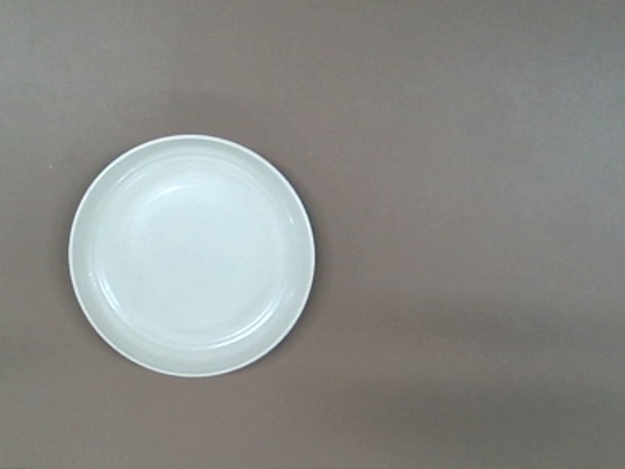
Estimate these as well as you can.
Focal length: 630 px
If you stretched a string from the point at (x=85, y=385) straight to the point at (x=322, y=374), how long would it be?

They're about 20.8 centimeters apart.

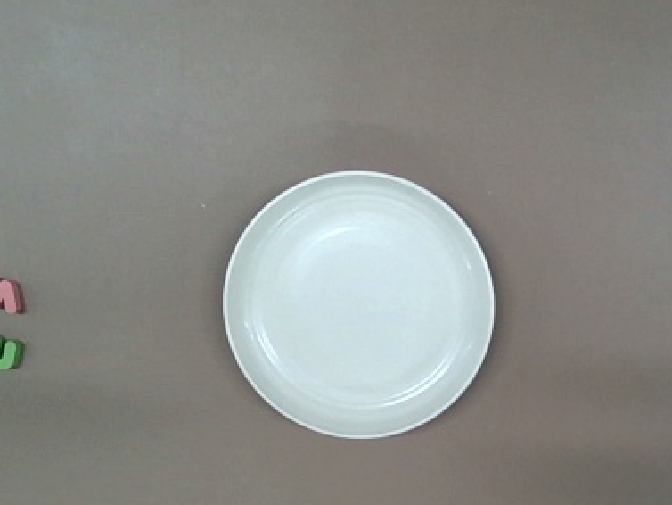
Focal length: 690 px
If you stretched a string from the point at (x=73, y=68) straight to the point at (x=184, y=216), how long would it be?

They're about 13.2 centimeters apart.

